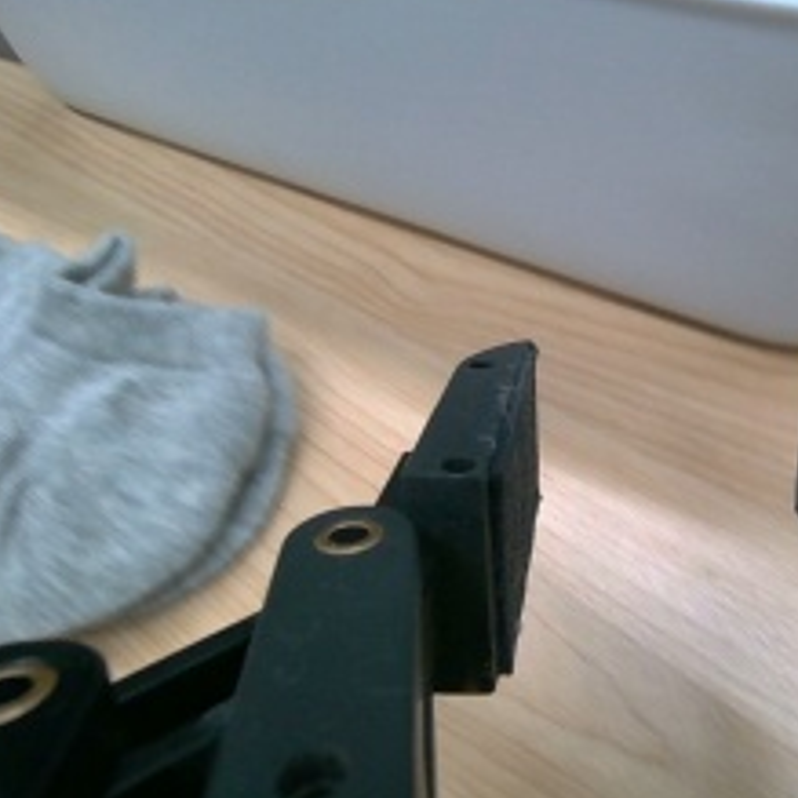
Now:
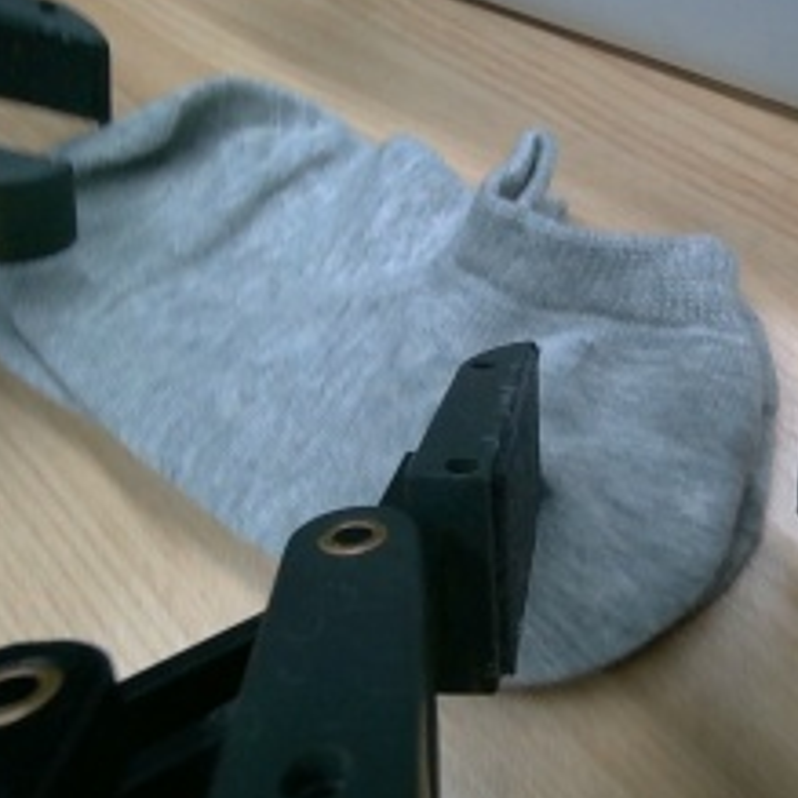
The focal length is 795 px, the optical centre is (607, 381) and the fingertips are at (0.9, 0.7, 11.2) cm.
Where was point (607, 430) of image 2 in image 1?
[134, 444]
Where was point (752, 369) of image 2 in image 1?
[258, 399]
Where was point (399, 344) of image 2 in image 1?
out of view
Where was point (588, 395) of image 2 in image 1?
[125, 419]
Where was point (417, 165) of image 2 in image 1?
[38, 264]
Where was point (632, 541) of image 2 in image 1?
[131, 520]
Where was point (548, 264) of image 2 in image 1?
[101, 326]
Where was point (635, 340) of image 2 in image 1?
[172, 380]
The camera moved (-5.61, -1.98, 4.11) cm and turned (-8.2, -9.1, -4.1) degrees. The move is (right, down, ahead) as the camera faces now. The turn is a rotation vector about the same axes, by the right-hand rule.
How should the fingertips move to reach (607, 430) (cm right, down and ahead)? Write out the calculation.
Same point in image 1: (134, 444)
Lens distortion: small
With the camera's turn undone = (134, 444) rotated by (8.2, 9.1, 4.1) degrees = (292, 302)
Disparity in x = 292 - 607 = -315 px
Pixels from centre = 292 - 607 = -315 px
Depth = (focal length * move right - pixels from centre * move ahead) / disparity = (795 * (-5.61) - (-315) * 4.11) / (-315) = (-4459.95 - (-1294.65)) / (-315) = -3165.3 / (-315) = 10.0 cm
Right of the camera = (x - centre x) * depth / focal length = (607 - 607) * 10.0 / 795 = 0.0 cm
Down from the camera = (y - centre y) * depth / focal length = (430 - 381) * 10.0 / 795 = 0.6 cm
Offset = (right, down, depth) - fingertips = (0.0, 0.6, 10.0) - (0.9, 0.7, 11.2) = (-0.9, -0.1, -1.2) cm
If I closed now, would that point be between the fingertips? yes
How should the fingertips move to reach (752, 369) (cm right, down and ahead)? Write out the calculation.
Same point in image 1: (258, 399)
Lens distortion: small
With the camera's turn undone = (258, 399) rotated by (8.2, 9.1, 4.1) degrees = (401, 267)
Disparity in x = 401 - 752 = -351 px
Pixels from centre = 401 - 607 = -206 px
Depth = (focal length * move right - pixels from centre * move ahead) / disparity = (795 * (-5.61) - (-206) * 4.11) / (-351) = (-4459.95 - (-846.66)) / (-351) = -3613.29 / (-351) = 10.3 cm
Right of the camera = (x - centre x) * depth / focal length = (752 - 607) * 10.3 / 795 = 1.9 cm
Down from the camera = (y - centre y) * depth / focal length = (369 - 381) * 10.3 / 795 = -0.2 cm
Offset = (right, down, depth) - fingertips = (1.9, -0.2, 10.3) - (0.9, 0.7, 11.2) = (1.0, -0.9, -0.9) cm
If I closed now, would that point be between the fingertips? maybe
